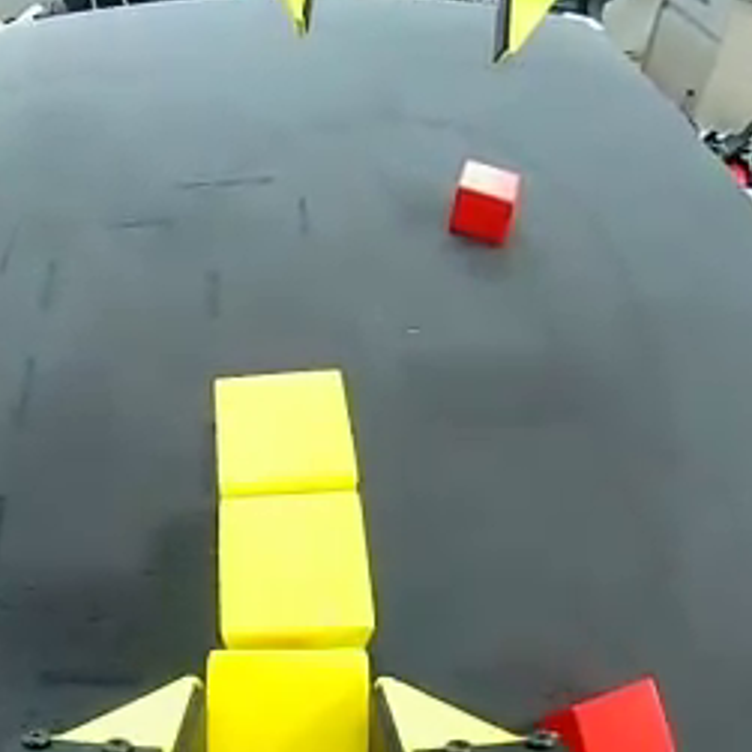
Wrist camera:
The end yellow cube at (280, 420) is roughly 3 centimeters across.
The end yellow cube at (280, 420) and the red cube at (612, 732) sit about 14 centimeters from each other.
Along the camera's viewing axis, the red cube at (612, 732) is 16 centimeters out.
